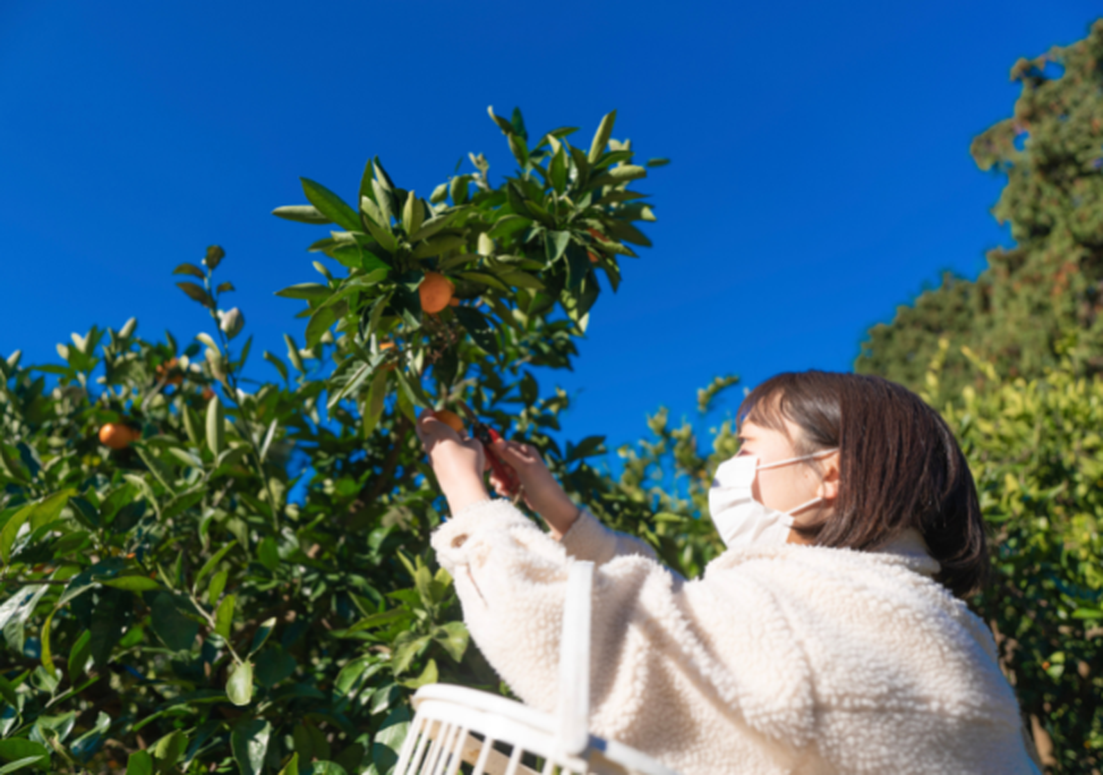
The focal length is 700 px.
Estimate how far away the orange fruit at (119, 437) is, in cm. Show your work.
Opposite edges: (98, 434), (140, 434)
Physical size ≈ 10.0 cm
Apparent size = 140 − 98 = 42 px
Distance = focal length × physical size ÷ apparent size = 700 × 10.0 ÷ 42 = 166.7 cm
